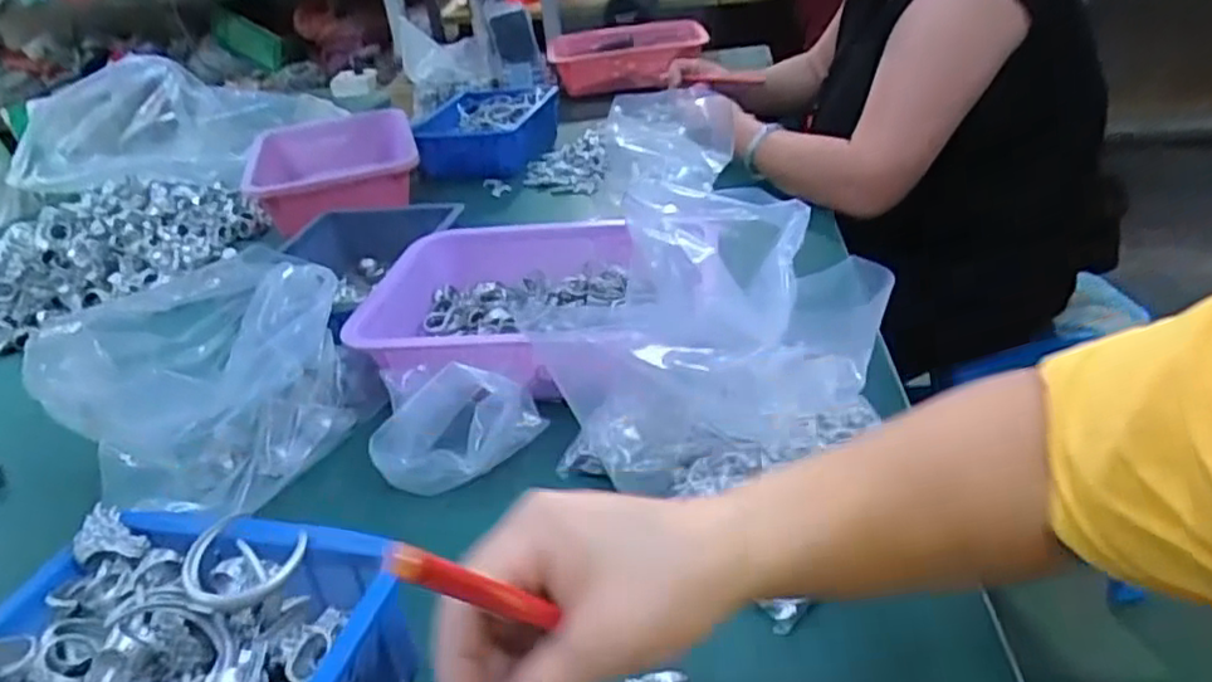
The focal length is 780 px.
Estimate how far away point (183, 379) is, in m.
0.56
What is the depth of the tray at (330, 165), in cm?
112.7
